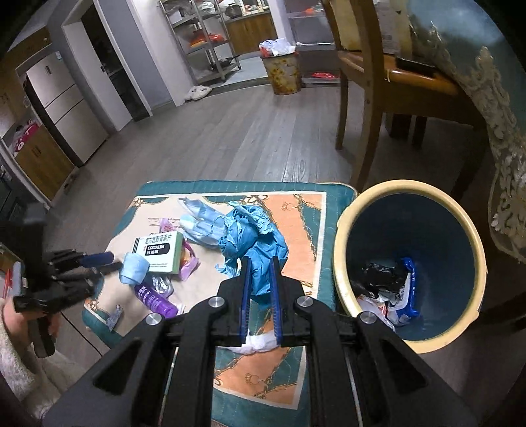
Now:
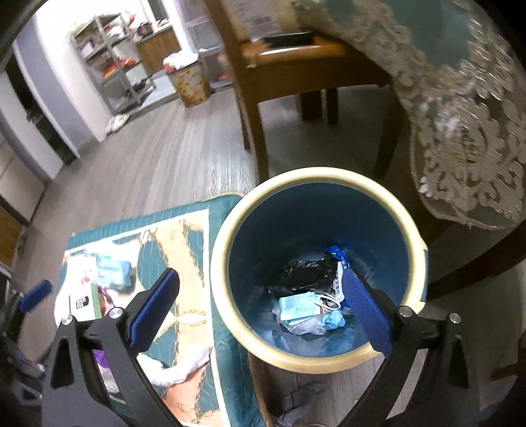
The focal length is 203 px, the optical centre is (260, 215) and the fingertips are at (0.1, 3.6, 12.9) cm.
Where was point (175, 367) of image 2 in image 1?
[265, 336]
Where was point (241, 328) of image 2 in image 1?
[354, 302]
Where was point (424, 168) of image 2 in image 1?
[498, 206]
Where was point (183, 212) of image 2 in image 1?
[299, 188]
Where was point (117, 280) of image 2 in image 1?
[217, 235]
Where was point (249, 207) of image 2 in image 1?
[369, 199]
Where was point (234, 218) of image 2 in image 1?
[358, 205]
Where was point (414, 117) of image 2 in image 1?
[499, 164]
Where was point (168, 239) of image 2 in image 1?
[279, 209]
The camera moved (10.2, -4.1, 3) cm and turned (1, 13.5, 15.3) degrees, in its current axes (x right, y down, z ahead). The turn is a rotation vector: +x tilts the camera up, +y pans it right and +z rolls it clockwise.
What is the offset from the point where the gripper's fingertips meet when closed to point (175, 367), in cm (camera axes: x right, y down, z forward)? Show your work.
Same point in image 1: (265, 336)
Lens distortion: too large to triangulate
Estimated depth ≈ 17.8 cm
Right of the camera ≈ -10.4 cm
Down from the camera ≈ 18.6 cm
From the fingertips = (right, down, depth) − fingertips = (-10.4, 18.6, 17.8) − (0.1, 3.6, 12.9) = (-10.5, 15.0, 4.9) cm
Would closing now pinch that exact spot? no
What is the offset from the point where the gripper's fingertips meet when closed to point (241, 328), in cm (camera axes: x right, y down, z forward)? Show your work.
Same point in image 1: (354, 302)
Lens distortion: too large to triangulate
Estimated depth ≈ 18.9 cm
Right of the camera ≈ -2.1 cm
Down from the camera ≈ 11.9 cm
From the fingertips = (right, down, depth) − fingertips = (-2.1, 11.9, 18.9) − (0.1, 3.6, 12.9) = (-2.2, 8.3, 6.0) cm
Would closing now pinch that exact spot? no
